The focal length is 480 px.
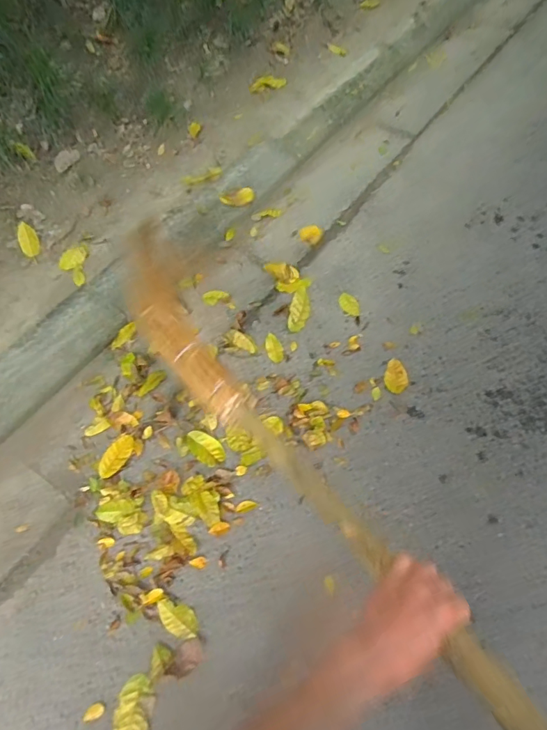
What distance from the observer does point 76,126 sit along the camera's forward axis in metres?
1.783

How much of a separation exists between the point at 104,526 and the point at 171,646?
327 millimetres

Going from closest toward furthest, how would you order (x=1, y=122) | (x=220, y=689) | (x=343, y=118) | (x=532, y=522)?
(x=220, y=689), (x=532, y=522), (x=1, y=122), (x=343, y=118)

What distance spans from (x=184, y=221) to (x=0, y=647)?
4.430ft

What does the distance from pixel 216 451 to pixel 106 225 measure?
943 mm

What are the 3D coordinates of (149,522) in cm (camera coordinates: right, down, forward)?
(-31.6, 40.0, 121.2)

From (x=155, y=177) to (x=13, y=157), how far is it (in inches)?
18.81

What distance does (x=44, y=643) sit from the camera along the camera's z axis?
1.071 metres

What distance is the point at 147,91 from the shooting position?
6.148 feet

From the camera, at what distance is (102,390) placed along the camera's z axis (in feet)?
4.670

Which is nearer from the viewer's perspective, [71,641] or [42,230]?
[71,641]

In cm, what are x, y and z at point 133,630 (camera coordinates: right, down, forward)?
(-32.2, 60.8, 109.2)

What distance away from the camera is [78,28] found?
1804mm

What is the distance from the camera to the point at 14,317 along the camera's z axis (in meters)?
1.471

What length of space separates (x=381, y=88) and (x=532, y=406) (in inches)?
64.31

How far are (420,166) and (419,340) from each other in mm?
855

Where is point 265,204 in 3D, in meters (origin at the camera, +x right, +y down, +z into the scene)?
(-0.031, -0.613, 1.818)

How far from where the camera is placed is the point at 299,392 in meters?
1.410

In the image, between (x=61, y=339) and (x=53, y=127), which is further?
(x=53, y=127)

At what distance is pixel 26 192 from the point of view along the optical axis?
1639mm

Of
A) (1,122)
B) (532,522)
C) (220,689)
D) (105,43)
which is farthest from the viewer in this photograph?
(105,43)

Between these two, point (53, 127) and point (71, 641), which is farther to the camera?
point (53, 127)

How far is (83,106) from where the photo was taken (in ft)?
5.918
